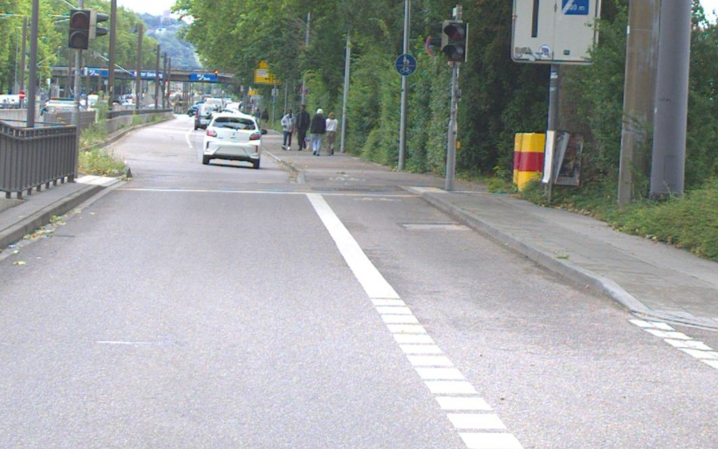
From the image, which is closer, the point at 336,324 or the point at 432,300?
the point at 336,324

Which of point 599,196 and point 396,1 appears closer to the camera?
point 599,196

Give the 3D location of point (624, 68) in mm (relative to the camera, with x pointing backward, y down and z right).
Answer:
(-35803, -2388, 4090)

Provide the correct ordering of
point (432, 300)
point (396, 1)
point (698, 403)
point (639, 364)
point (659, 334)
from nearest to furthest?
1. point (698, 403)
2. point (639, 364)
3. point (659, 334)
4. point (432, 300)
5. point (396, 1)

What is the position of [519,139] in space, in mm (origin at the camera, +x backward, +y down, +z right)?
(-49314, -1800, 3403)

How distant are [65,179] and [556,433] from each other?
24.8 metres

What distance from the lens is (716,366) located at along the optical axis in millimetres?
14432

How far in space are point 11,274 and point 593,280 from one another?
5343 mm

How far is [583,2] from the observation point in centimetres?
3754

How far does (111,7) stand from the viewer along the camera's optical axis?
44.1 m

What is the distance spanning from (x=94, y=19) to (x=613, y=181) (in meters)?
11.2

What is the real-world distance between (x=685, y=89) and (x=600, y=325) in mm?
15115

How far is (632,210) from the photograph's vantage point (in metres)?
32.9

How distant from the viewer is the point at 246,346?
14.9m

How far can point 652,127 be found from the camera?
3380cm

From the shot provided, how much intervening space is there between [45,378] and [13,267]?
8597 millimetres

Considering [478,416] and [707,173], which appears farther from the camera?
[707,173]

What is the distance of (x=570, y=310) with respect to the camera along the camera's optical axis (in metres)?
18.3

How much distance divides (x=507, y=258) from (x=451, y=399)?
1230cm

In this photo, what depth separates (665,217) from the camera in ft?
99.4

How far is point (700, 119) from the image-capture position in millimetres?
31692

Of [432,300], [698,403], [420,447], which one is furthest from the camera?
[432,300]

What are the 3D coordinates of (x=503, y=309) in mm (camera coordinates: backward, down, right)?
(-18075, 653, 1117)
